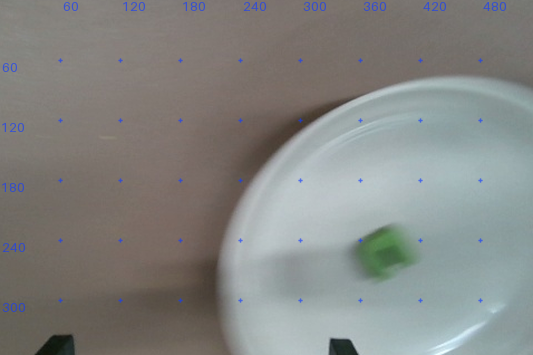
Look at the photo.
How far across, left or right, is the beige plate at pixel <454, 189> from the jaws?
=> Right: 0.126 m
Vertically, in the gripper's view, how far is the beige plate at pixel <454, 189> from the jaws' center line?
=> Up: 0.053 m
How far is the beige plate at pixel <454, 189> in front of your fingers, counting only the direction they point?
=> 0.064 m
